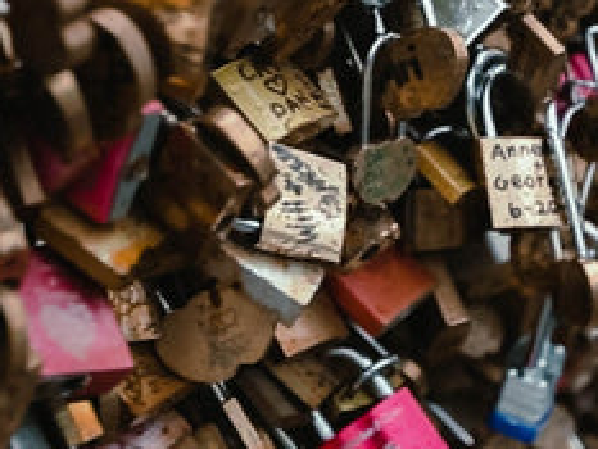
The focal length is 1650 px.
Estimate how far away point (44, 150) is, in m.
0.43
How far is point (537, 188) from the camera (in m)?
0.54
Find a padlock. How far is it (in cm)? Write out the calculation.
Location: (581, 265)
Edges: (550, 101), (586, 327)
Size in the image = sqrt((586 - 550)^2 + (327 - 101)^2) = 229 px
True size ≈ 7.5 cm
Depth = focal length * true size / size in the image = 1650 * 7.5 / 229 = 54.0 cm
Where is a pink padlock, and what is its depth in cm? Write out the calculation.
Location: (73, 329)
Edges: (32, 252), (109, 388)
Size in the image = sqrt((109 - 32)^2 + (388 - 252)^2) = 156 px
True size ≈ 4.3 cm
Depth = focal length * true size / size in the image = 1650 * 4.3 / 156 = 45.5 cm
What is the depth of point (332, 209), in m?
0.50
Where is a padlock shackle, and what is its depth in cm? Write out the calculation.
Location: (565, 178)
Edges: (547, 101), (583, 257)
Size in the image = sqrt((583 - 547)^2 + (257 - 101)^2) = 160 px
True size ≈ 5.4 cm
Depth = focal length * true size / size in the image = 1650 * 5.4 / 160 = 55.7 cm
